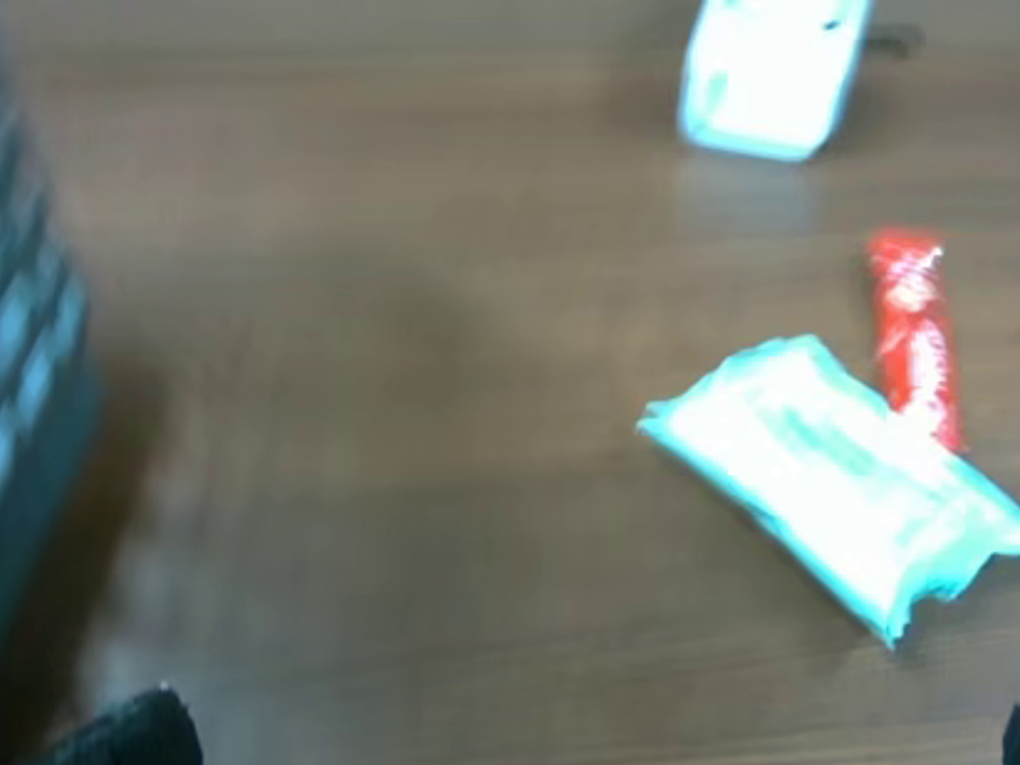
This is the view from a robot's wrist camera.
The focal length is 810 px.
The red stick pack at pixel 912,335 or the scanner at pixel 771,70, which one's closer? red stick pack
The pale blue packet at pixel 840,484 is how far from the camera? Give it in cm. 28.0
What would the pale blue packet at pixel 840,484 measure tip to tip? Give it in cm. 11.7
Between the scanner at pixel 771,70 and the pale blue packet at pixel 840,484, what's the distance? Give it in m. 0.300
